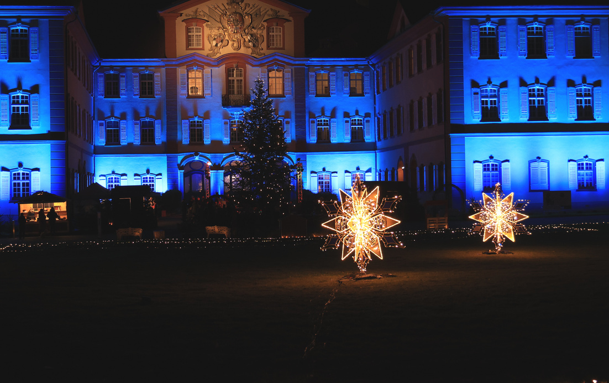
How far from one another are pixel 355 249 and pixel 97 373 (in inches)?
369

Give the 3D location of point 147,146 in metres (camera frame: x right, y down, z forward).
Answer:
(-11.16, -3.19, 58.95)

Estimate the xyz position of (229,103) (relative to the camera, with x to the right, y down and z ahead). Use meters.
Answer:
(-5.29, -6.15, 58.48)

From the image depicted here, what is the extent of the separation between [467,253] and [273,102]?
37856mm

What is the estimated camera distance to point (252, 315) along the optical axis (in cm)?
1236

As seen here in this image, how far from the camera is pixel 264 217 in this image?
34553mm

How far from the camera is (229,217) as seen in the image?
1404 inches

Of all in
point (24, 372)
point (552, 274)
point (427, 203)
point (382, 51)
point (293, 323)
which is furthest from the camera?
point (382, 51)

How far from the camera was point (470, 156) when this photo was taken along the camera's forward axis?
150 feet

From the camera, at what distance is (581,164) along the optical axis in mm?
46496

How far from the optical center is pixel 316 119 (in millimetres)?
61017

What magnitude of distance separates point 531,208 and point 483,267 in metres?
28.0

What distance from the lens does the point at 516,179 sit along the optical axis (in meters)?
45.8

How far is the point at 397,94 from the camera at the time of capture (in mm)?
56440

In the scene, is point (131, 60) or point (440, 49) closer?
point (440, 49)

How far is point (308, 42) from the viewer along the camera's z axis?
62.9m

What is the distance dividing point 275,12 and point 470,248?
3715 cm

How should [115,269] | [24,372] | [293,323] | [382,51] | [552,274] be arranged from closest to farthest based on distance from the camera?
1. [24,372]
2. [293,323]
3. [552,274]
4. [115,269]
5. [382,51]

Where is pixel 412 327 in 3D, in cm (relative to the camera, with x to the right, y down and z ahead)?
(140, 176, 1107)

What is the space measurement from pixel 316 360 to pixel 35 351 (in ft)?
11.0

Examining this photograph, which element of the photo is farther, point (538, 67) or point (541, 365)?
point (538, 67)

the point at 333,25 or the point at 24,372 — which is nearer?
the point at 24,372

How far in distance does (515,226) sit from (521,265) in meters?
12.8
